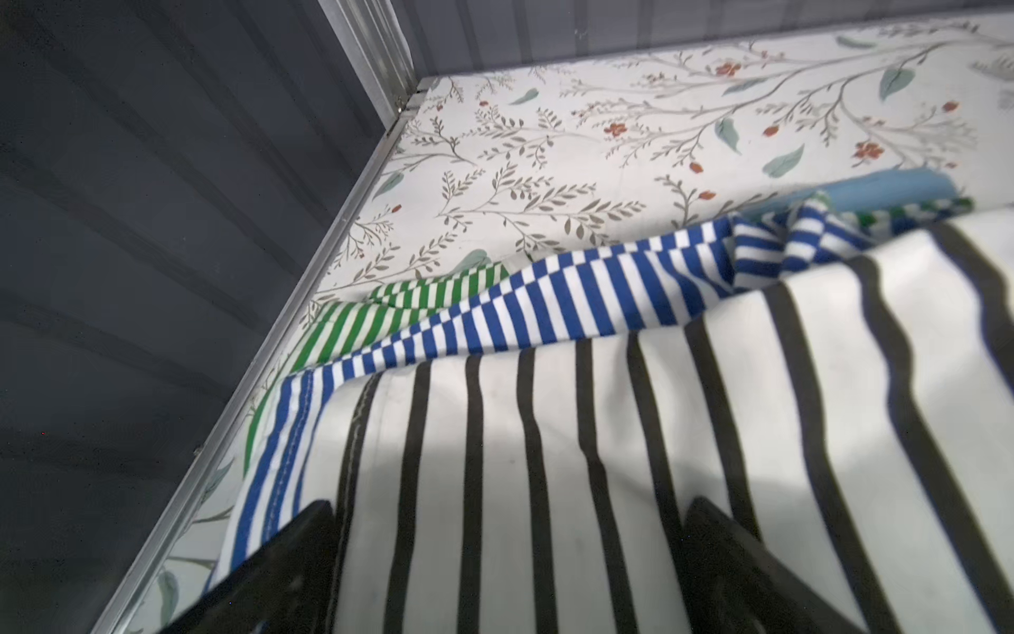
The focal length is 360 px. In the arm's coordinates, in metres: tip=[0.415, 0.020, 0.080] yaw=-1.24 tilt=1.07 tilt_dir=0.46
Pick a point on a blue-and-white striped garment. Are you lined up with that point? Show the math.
Blue-and-white striped garment: at (649, 282)
Spot straight below the gripper: (541, 536)
Error right in the image ≈ 0.051 m
Error up in the image ≈ 0.068 m
Image right, in the arm's axes = (cos(yaw), sin(yaw)) = (cos(-1.24), sin(-1.24)) = (0.325, -0.946)
Image up, in the arm's axes = (-sin(yaw), cos(yaw)) = (0.946, 0.325)
Move = error right · image right + error up · image up = 0.051 · (0.325, -0.946) + 0.068 · (0.946, 0.325) = (0.081, -0.026) m
Goal = tip + move = (0.415, 0.020) + (0.081, -0.026) = (0.496, -0.006) m
Length of the move = √(0.081² + (-0.026)²) = 0.085 m
Lined up (within 0.02 m)? 0.085 ≥ 0.02, so no
